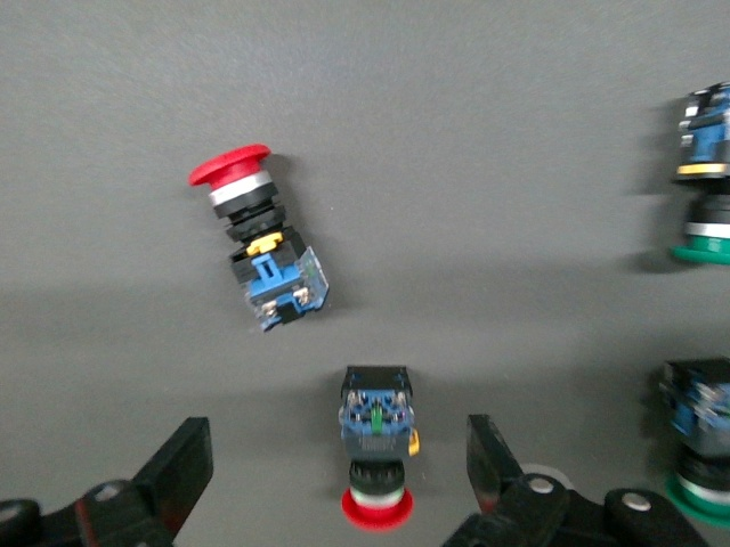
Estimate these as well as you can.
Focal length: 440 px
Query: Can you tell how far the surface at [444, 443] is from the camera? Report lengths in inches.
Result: Around 9.8 in.
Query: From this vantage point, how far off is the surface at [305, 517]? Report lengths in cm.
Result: 26.4 cm, roughly.
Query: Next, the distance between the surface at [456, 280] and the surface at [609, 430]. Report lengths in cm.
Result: Around 12.4 cm, point to point.
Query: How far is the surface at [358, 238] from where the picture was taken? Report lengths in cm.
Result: 22.2 cm from the camera.
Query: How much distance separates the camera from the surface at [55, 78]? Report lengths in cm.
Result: 20.7 cm.
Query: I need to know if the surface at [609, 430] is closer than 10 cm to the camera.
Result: No
